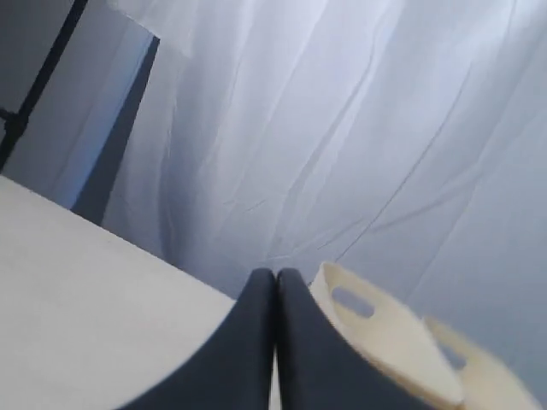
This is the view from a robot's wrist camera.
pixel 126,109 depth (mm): 963
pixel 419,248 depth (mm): 835
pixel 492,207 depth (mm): 810
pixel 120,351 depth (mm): 466
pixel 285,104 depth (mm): 815
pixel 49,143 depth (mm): 1035
